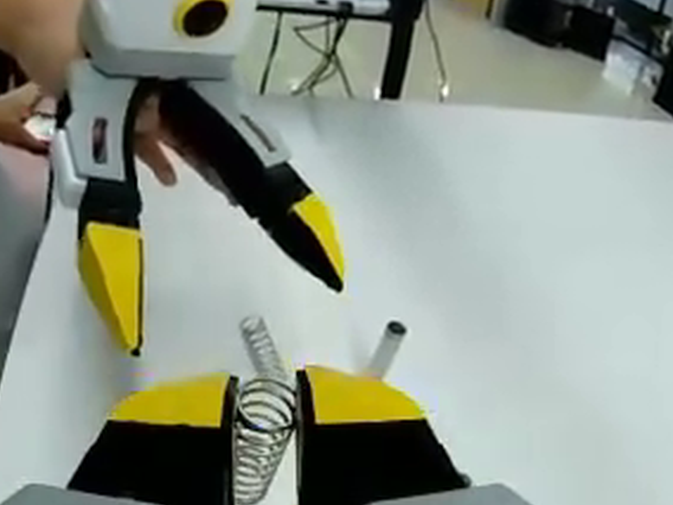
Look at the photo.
1. Camera-to-bare metal pin located at (392, 349) range (mm)?
around 276 mm
2. Is the point at (380, 122) farther from the camera than the point at (482, 328), or is it the other way around?
the point at (380, 122)
3. What distance is the point at (456, 136) from the camera at (mm)?
around 617 mm
4. depth of the point at (200, 181)
Give it in mm.
around 439 mm
5. How far away does the point at (396, 3) sit from the point where this was shot (mm)?
around 648 mm
